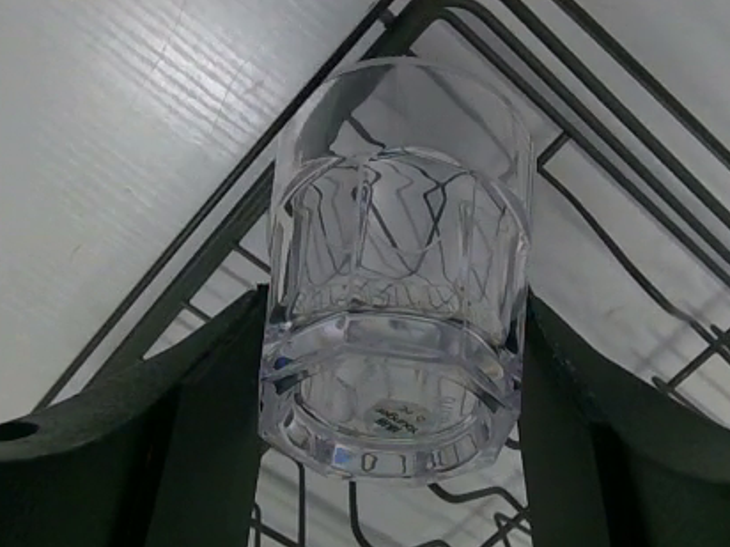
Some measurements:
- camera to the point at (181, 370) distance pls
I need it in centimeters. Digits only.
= 10.2
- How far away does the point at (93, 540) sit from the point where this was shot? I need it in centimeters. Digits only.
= 7.0
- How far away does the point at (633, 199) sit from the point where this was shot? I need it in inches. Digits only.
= 10.2
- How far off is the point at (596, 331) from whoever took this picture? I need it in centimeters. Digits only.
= 28.7
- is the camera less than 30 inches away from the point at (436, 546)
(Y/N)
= Y
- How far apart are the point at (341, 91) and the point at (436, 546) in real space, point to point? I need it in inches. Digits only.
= 10.4
